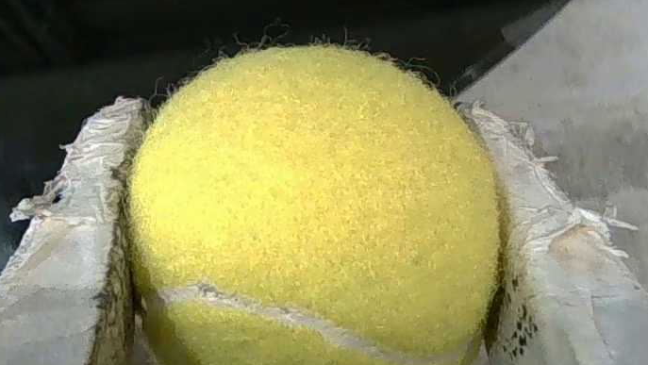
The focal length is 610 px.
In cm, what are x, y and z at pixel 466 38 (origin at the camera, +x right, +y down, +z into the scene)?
(6.1, -6.4, 27.5)

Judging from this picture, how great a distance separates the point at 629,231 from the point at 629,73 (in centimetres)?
18.5

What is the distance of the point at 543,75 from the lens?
72.6 centimetres

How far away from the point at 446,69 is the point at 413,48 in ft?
0.055

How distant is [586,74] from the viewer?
72.8 cm

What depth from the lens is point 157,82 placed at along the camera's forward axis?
10.40 inches

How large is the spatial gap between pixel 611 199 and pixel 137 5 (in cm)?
57.9

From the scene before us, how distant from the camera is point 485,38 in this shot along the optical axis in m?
0.275

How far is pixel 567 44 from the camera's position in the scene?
73.7cm

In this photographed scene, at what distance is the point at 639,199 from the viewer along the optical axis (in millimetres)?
689

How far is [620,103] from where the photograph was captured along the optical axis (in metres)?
0.720

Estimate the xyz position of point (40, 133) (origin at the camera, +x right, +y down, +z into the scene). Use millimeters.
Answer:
(-127, -22, 257)

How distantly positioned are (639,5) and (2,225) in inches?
29.58

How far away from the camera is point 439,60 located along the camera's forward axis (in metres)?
0.272

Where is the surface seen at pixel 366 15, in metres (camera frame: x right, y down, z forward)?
(0.018, -0.075, 0.276)

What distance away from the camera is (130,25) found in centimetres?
27.2

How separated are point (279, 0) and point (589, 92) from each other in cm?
54.6
